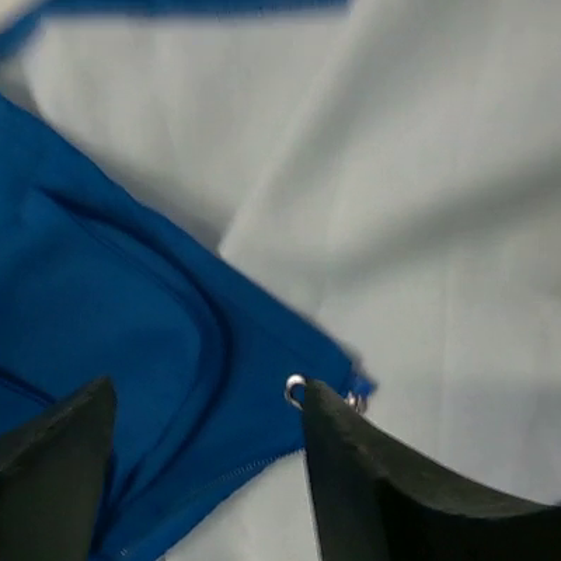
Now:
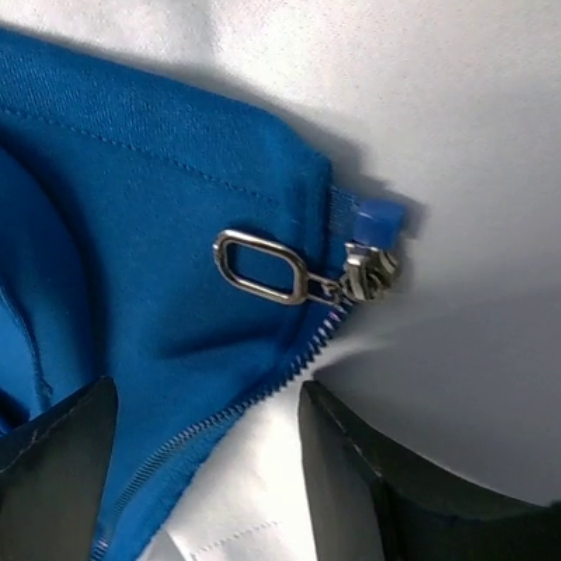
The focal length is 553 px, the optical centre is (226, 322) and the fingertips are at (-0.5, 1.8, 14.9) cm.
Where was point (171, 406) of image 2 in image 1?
[226, 458]
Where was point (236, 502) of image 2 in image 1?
[220, 540]
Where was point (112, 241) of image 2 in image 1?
[241, 368]
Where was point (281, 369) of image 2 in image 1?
[298, 442]
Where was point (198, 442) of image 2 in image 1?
[234, 482]
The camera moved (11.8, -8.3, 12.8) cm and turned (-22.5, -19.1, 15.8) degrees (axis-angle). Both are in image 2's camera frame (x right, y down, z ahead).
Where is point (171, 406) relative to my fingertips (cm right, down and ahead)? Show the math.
Match in image 1: (226, 458)
Lens distortion: small
Corrected for the turn = (226, 458) rotated by (22.5, 19.1, -15.8) degrees = (425, 207)
Disparity in x = 425 - 171 = 254 px
Pixels from centre = 425 - 226 = 199 px
Depth = (focal length * move right - pixels from centre * move ahead) / disparity = (553 * 11.8 - 199 * 12.8) / 254 = (6525.4 - 2547.2) / 254 = 3978.2 / 254 = 15.7 cm
Right of the camera = (x - centre x) * depth / focal length = (171 - 226) * 15.7 / 553 = -1.6 cm
Down from the camera = (y - centre y) * depth / focal length = (406 - 322) * 15.7 / 553 = 2.4 cm
From the fingertips = (right, down, depth) - fingertips = (-1.6, 2.4, 15.7) - (-0.5, 1.8, 14.9) = (-1.1, 0.6, 0.8) cm
Between the fingers? yes
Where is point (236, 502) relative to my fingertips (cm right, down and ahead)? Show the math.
Match in image 1: (220, 540)
Lens distortion: small
Corrected for the turn = (220, 540) rotated by (22.5, 19.1, -15.8) degrees = (435, 287)
Disparity in y = 287 - 502 = -215 px
Pixels from centre = 287 - 322 = -35 px
Depth = (focal length * move down - pixels from centre * move ahead) / disparity = (553 * (-8.3) - (-35) * 12.8) / (-215) = (-4589.9 - (-448)) / (-215) = -4141.9 / (-215) = 19.3 cm
Right of the camera = (x - centre x) * depth / focal length = (236 - 226) * 19.3 / 553 = 0.3 cm
Down from the camera = (y - centre y) * depth / focal length = (502 - 322) * 19.3 / 553 = 6.3 cm
From the fingertips = (right, down, depth) - fingertips = (0.3, 6.3, 19.3) - (-0.5, 1.8, 14.9) = (0.8, 4.5, 4.4) cm
Between the fingers? no
